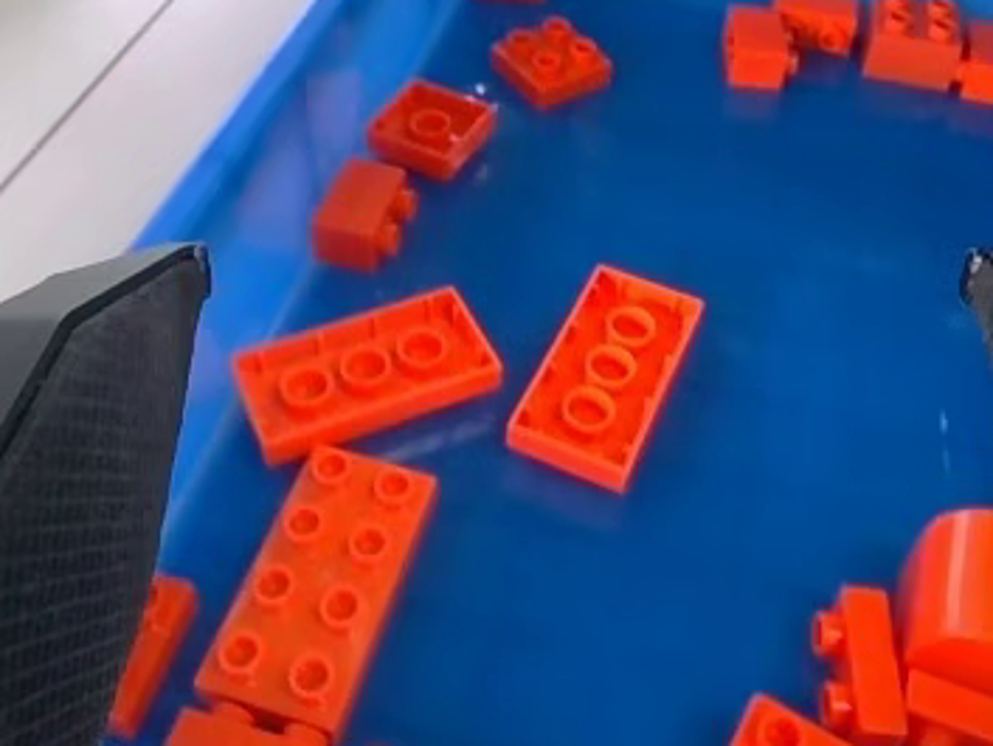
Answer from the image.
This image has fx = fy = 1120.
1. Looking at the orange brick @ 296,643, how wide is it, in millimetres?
Probably around 30 millimetres.
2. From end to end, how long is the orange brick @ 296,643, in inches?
My estimate is 2.2 inches.
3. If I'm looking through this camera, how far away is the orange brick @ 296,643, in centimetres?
About 21.7 centimetres from the camera.
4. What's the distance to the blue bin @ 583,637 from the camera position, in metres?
0.228 metres.
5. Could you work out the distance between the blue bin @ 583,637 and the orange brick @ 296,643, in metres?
0.058 metres
